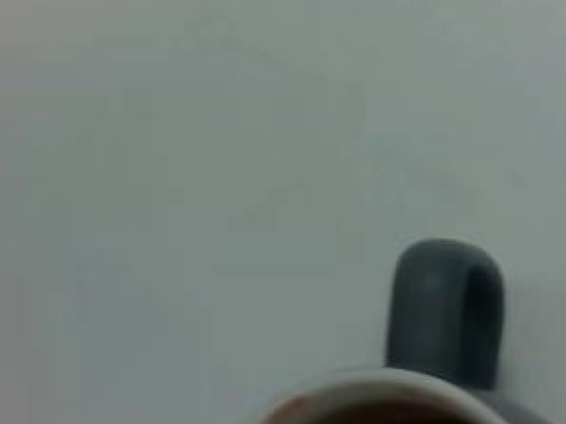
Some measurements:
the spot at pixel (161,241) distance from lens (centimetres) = 35.9
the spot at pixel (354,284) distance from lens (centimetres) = 33.4
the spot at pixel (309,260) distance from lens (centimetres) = 34.1
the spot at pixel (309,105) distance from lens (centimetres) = 35.7
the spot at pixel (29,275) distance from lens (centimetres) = 37.0
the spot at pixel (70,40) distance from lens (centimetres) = 39.3
